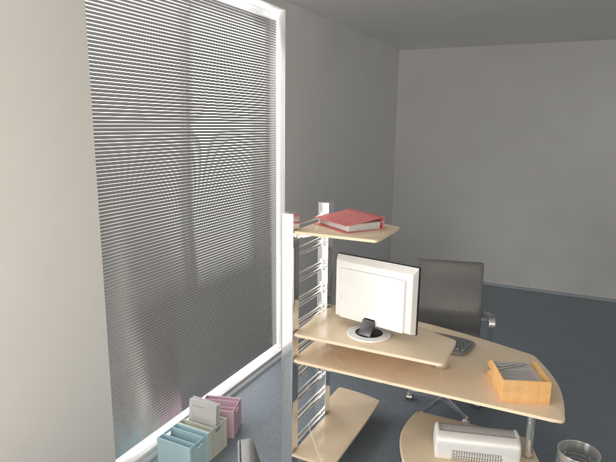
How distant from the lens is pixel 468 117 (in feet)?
22.1

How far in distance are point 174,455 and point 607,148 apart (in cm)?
564

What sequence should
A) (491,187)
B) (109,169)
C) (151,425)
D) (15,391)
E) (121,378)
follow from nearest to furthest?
(15,391) < (109,169) < (121,378) < (151,425) < (491,187)

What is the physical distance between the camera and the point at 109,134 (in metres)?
2.85

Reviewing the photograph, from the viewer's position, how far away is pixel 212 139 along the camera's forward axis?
368 centimetres

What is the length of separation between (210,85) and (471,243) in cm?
453

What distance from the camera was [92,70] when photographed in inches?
107

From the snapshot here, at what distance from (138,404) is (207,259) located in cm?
104

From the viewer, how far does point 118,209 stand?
2967 millimetres

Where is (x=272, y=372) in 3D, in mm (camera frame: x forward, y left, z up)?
(4449, 294, -1182)

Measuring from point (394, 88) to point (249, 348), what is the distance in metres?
4.15

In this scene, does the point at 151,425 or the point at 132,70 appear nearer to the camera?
the point at 132,70

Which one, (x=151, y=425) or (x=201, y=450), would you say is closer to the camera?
(x=201, y=450)

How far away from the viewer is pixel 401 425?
3.70 metres

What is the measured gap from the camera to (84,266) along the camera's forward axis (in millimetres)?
2709

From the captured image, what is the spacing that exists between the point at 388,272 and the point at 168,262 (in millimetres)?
1424

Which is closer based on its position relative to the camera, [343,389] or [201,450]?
[201,450]

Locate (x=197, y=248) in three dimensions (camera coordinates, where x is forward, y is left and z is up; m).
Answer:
(3.64, 0.75, -0.12)

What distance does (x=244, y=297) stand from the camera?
13.9 feet

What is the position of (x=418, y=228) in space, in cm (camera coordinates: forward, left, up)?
(727, -151, 3)

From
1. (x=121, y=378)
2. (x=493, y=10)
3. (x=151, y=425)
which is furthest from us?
(x=493, y=10)

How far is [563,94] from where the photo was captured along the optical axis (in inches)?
245

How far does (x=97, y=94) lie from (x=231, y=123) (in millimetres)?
1226
